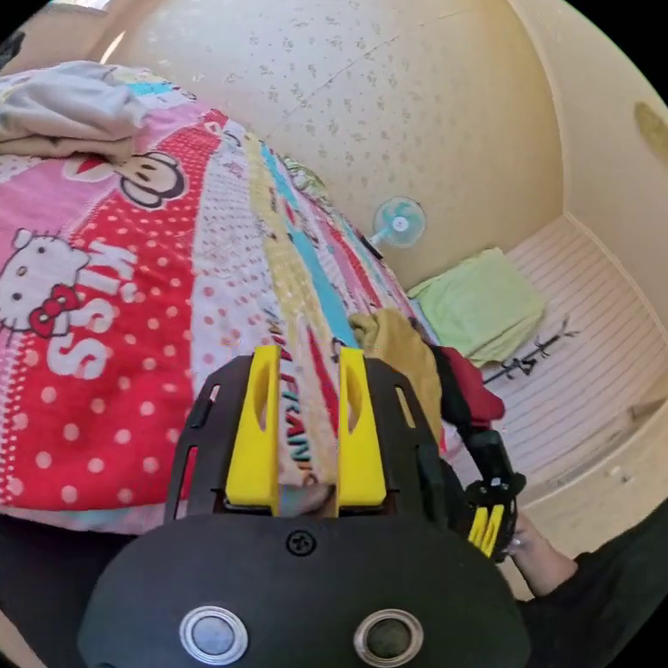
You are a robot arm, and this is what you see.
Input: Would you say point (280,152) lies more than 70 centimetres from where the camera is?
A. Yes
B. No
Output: A
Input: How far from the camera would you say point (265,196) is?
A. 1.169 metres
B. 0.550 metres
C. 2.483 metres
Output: B
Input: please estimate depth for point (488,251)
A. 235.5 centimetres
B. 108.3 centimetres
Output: A
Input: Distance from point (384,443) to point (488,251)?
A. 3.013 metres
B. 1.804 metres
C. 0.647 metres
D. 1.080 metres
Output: A
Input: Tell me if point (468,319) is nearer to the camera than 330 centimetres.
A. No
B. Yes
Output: B
